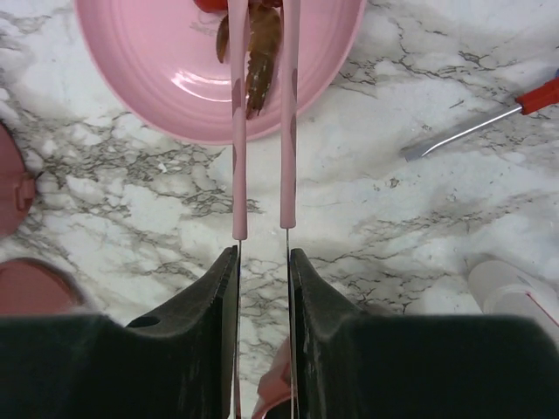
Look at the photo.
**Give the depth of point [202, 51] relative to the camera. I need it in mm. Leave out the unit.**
249

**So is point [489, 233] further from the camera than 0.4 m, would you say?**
No.

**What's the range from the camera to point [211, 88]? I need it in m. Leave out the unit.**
0.254

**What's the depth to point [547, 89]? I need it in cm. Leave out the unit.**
20.1

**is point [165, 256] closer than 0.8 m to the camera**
Yes.

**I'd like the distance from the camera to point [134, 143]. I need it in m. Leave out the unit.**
0.285

